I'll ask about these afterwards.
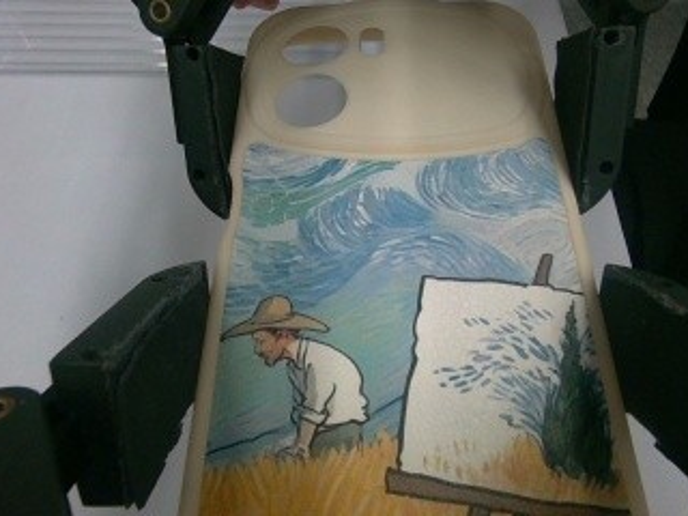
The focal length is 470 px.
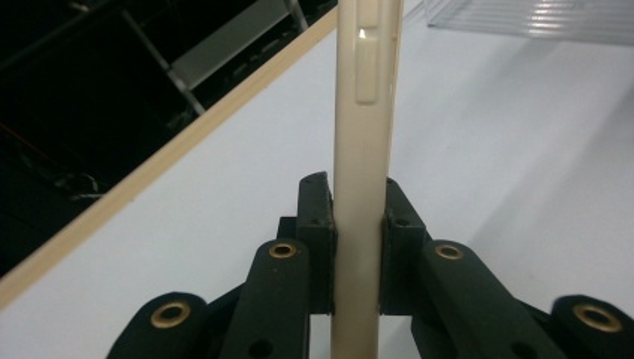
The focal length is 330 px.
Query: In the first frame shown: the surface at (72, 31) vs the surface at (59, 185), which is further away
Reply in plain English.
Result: Of the surface at (72, 31) and the surface at (59, 185), the camera is farther from the surface at (72, 31).
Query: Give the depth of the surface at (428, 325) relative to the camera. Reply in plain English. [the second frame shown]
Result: The surface at (428, 325) lies at roughly 0.068 m from the camera.
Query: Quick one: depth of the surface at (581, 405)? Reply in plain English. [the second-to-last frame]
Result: Along the camera's viewing axis, the surface at (581, 405) is 0.077 m out.
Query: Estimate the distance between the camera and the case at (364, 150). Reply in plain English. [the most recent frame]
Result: The depth at the case at (364, 150) is 0.076 m.
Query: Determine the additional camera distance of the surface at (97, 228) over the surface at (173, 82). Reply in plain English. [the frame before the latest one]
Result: From the camera, the surface at (97, 228) is more distant than the surface at (173, 82) by 0.115 m.
